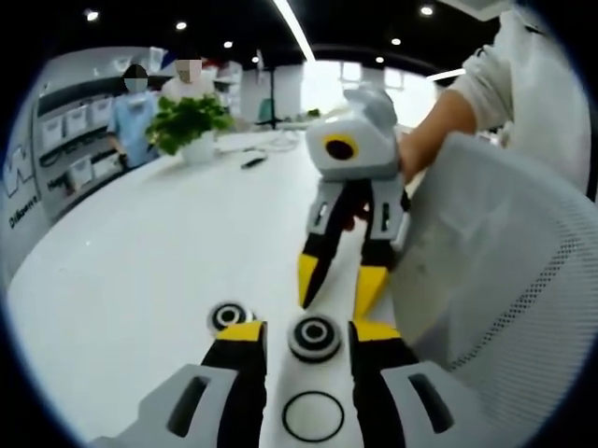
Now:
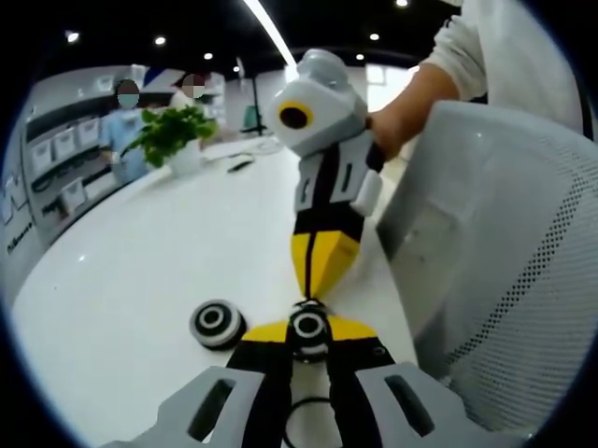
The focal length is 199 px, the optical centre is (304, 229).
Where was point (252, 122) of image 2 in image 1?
[267, 115]
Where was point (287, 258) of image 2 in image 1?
[296, 265]
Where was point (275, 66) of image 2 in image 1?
[294, 61]
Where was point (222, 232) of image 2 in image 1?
[236, 232]
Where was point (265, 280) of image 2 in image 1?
[276, 284]
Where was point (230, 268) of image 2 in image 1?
[243, 269]
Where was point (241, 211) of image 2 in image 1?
[254, 212]
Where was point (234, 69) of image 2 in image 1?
[253, 60]
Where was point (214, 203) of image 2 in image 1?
[227, 199]
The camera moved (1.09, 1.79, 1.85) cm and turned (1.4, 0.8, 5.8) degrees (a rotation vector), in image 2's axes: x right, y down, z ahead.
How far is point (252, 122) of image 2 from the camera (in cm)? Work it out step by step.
Match in image 1: (267, 115)
Lens distortion: too large to triangulate
Depth by eye ≈ 176.6 cm
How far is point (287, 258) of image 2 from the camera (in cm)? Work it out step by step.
Match in image 1: (296, 265)
Lens distortion: small
Corrected for the turn = (296, 265) rotated by (-1.4, -0.8, -5.8) degrees = (297, 271)
Shift in y = 271 − 258 = 13 px
Pixels from centre = 271 − 229 = 42 px
Depth = (focal length × move down − pixels from centre × move ahead) ÷ shift = (199 × 1.79 − 42 × 1.85) ÷ 13 = (356.21 − 77.7) ÷ 13 = 278.51 ÷ 13 = 21.4 cm
